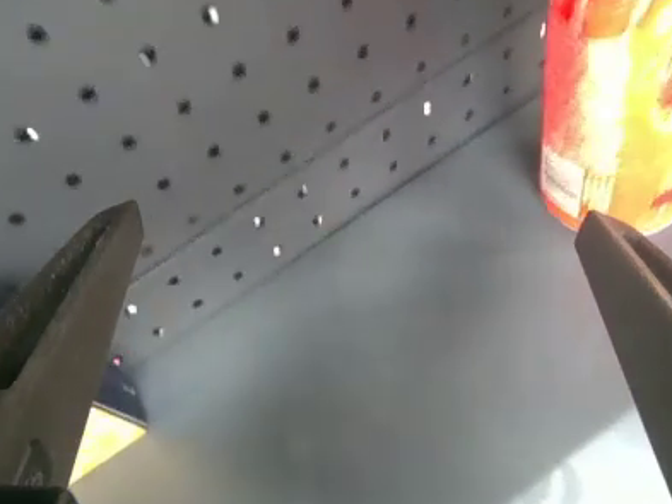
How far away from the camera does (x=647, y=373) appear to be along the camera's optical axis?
101mm

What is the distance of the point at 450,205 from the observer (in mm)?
296

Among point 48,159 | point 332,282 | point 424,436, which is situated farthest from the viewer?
point 332,282

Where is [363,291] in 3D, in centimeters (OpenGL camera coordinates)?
(1.3, -2.0, -28.0)

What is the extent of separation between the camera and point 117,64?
183 millimetres

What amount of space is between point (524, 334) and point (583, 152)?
8.1cm

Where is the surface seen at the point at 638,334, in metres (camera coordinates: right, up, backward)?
(0.055, -0.015, -0.103)

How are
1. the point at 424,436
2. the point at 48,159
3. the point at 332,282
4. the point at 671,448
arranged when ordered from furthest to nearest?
1. the point at 332,282
2. the point at 424,436
3. the point at 48,159
4. the point at 671,448

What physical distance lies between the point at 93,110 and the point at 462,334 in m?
0.179

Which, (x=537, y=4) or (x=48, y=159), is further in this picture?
(x=537, y=4)

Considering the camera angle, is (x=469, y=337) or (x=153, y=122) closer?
(x=153, y=122)

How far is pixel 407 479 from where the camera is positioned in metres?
0.229

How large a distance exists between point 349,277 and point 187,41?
0.141 m

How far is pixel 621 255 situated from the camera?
0.355 ft

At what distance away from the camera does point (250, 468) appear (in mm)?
246

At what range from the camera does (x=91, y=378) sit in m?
0.098

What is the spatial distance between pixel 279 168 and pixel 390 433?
4.98 inches

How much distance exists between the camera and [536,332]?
24.9 cm

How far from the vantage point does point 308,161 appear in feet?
0.857

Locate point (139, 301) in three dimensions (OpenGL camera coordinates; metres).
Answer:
(-0.093, -0.023, -0.259)

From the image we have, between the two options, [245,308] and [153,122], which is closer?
[153,122]

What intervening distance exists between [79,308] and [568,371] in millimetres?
206

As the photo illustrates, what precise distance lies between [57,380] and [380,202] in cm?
23.8
